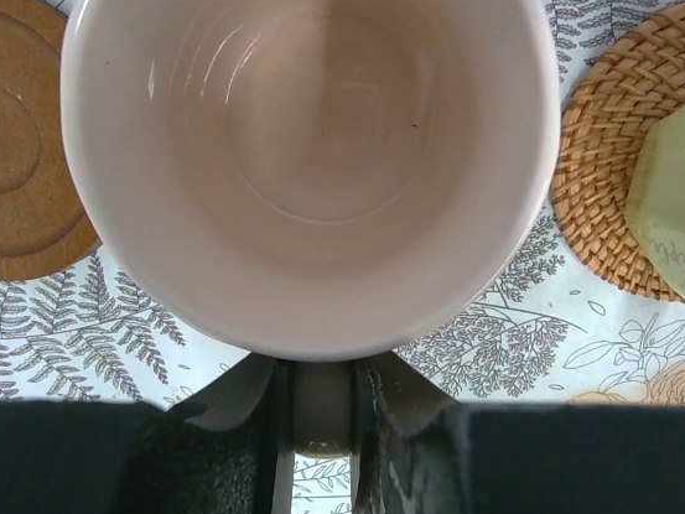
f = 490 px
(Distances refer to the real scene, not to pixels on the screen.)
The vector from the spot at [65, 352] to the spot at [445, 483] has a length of 21.6 cm.
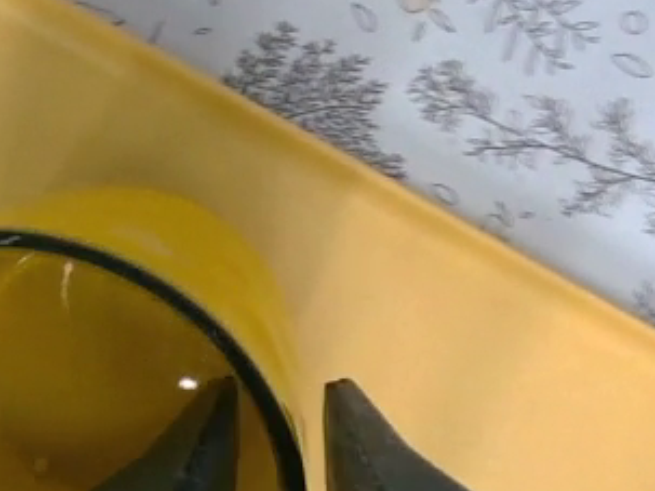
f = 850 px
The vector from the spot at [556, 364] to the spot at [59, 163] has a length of 14.6 cm.
